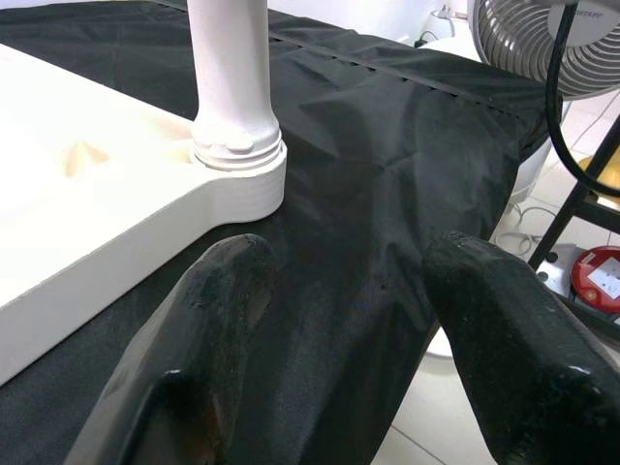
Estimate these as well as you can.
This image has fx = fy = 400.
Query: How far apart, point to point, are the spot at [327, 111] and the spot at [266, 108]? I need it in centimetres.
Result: 14.6 centimetres
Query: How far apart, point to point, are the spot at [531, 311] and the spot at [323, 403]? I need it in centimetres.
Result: 11.4 centimetres
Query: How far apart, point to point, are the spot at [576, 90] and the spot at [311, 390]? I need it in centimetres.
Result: 54.5 centimetres
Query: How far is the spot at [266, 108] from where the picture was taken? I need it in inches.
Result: 8.7 inches
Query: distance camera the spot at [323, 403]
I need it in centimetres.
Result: 15.7 centimetres
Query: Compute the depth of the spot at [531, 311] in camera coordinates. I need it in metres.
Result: 0.062 metres
